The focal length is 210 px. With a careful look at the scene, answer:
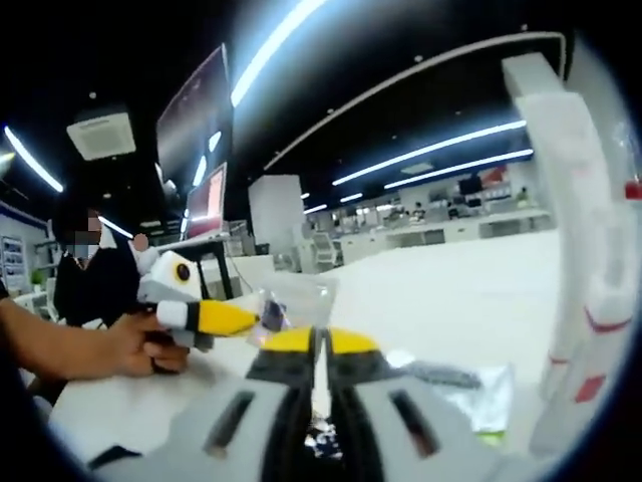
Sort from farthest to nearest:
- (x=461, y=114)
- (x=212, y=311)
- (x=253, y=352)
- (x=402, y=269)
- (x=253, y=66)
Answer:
(x=461, y=114)
(x=253, y=66)
(x=402, y=269)
(x=253, y=352)
(x=212, y=311)

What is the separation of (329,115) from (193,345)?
3374 mm

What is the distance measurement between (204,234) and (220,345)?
0.52 metres

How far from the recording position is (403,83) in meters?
2.16

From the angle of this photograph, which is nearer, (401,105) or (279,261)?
(401,105)

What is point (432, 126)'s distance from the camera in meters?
3.23

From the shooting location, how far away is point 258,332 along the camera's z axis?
139mm

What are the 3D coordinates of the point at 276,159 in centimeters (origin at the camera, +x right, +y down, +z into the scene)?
(-93.4, -167.8, 421.8)

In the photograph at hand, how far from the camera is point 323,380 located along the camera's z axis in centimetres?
15.9

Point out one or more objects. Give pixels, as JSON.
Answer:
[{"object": "tall white container", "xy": [581, 251]}, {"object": "seated person", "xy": [90, 276]}, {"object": "crinkled clear wrapper", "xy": [472, 387]}, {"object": "small clear packet", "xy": [287, 302]}]

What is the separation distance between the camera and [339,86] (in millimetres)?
2265

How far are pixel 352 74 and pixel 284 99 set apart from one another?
3.263 feet

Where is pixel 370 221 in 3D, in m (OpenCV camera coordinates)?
(1.314, -0.424, 5.362)

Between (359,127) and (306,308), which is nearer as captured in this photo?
(306,308)

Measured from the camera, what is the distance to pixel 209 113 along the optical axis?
557 mm

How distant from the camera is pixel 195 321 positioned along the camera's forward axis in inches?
5.44

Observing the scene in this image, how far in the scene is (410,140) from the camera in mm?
3864

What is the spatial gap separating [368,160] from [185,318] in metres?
5.36
